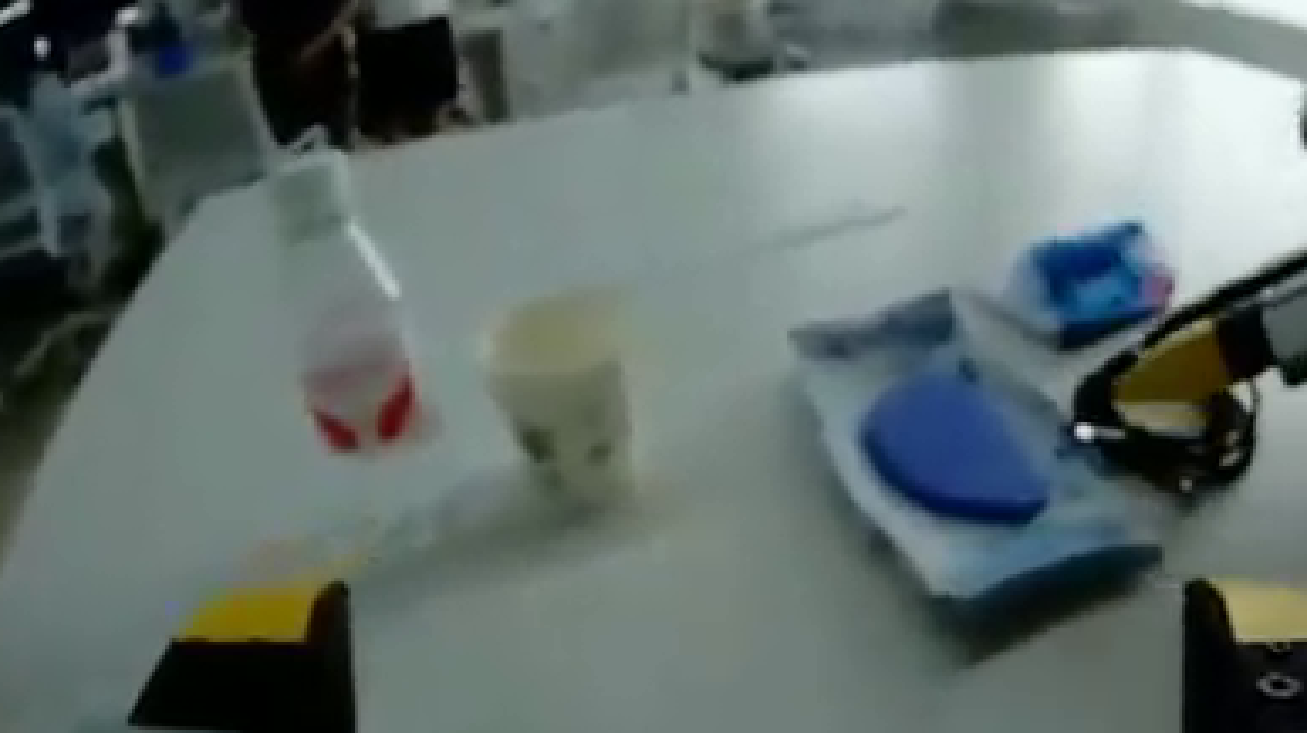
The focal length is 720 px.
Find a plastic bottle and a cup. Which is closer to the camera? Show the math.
Plastic bottle: pixel (352, 373), depth ≈ 23.5 cm
Cup: pixel (585, 457), depth ≈ 29.1 cm
Compare the depths: 23.5 < 29.1
Answer: plastic bottle
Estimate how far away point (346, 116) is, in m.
2.255
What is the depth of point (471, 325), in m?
0.461
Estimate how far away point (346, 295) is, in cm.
23.2
